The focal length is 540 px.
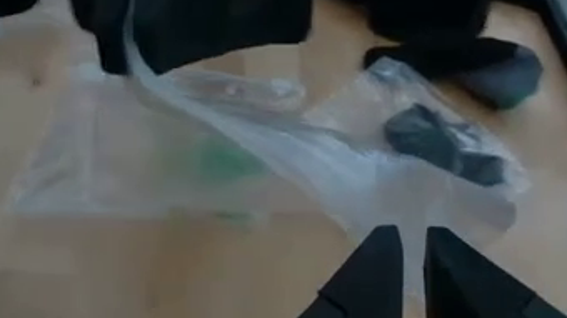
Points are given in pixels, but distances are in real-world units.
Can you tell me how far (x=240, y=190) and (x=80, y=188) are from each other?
9.2cm

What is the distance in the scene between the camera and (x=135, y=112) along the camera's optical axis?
14.45 inches

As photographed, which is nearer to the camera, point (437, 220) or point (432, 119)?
point (437, 220)

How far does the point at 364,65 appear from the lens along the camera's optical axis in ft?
1.505

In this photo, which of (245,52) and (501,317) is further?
(245,52)

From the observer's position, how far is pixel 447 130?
40.2 centimetres

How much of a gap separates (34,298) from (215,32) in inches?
8.40

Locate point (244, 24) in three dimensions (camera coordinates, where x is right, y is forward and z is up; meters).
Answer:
(-0.010, 0.147, 0.036)

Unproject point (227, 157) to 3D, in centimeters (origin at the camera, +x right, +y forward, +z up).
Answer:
(-3.5, 36.0, 0.1)

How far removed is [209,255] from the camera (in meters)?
0.321

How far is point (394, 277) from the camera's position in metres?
0.080

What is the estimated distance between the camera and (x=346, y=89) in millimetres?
431

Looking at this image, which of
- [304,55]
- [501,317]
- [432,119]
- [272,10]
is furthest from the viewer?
[304,55]

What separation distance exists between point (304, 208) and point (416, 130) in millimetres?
111

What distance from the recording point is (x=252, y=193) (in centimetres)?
35.0

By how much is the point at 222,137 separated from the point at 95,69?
9.7cm

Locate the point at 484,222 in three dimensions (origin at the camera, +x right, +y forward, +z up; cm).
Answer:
(14.9, 38.6, -4.7)

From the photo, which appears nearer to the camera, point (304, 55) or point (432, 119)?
point (432, 119)

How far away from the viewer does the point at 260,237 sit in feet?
1.104

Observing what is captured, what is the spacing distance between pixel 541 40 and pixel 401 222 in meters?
0.341

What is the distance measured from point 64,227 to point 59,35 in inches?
5.94

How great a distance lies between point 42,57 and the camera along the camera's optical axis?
1.241ft

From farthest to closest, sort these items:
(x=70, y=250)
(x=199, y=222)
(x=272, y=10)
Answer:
(x=199, y=222) → (x=70, y=250) → (x=272, y=10)
